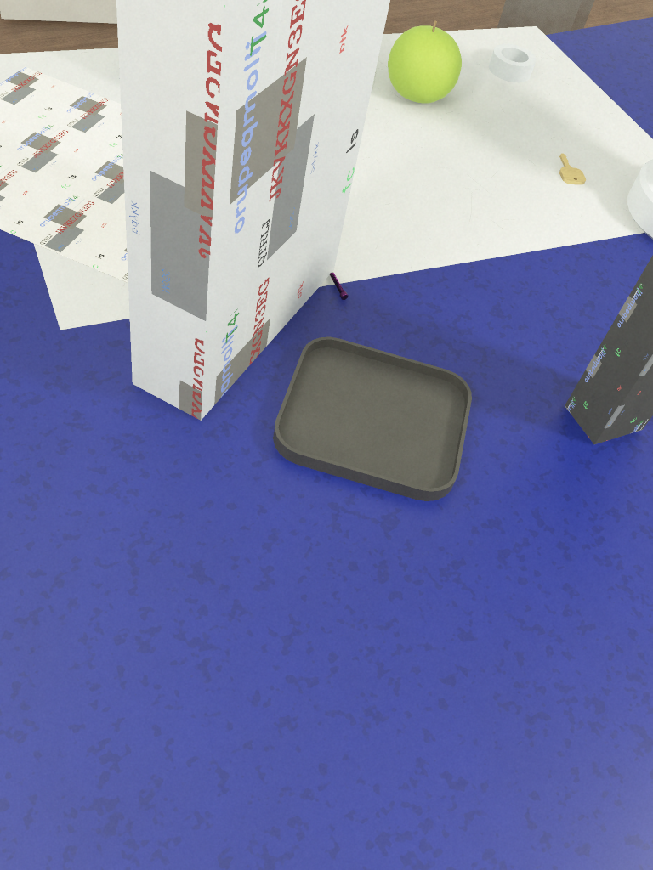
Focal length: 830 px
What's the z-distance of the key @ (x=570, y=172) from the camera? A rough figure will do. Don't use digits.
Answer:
Eighty-three centimetres.
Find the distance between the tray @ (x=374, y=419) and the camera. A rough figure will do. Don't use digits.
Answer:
Fifty-nine centimetres.
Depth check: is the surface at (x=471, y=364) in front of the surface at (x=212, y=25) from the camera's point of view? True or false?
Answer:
False.
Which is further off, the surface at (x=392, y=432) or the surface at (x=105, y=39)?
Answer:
The surface at (x=105, y=39).
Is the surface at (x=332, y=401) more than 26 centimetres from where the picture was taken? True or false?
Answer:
True.
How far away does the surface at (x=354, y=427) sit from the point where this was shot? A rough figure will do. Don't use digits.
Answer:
Fifty-eight centimetres.
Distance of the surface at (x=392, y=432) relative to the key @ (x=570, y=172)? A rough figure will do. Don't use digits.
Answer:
Forty-one centimetres.
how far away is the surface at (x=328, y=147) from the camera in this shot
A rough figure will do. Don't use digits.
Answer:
Fifty-four centimetres.
